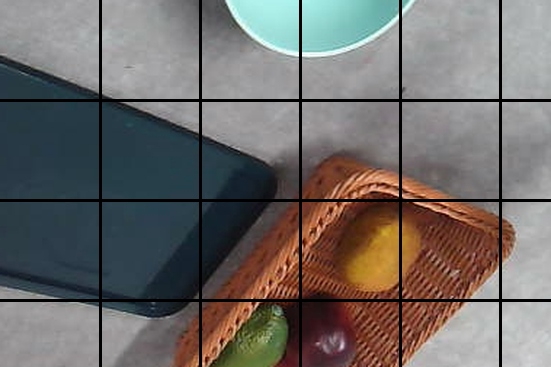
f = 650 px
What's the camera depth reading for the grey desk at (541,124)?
about 54.4 centimetres
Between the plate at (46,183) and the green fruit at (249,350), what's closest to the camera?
the plate
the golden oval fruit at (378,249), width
about 5.8 centimetres
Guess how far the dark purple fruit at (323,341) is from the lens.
about 51.6 centimetres
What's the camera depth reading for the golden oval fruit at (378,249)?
about 48.9 centimetres
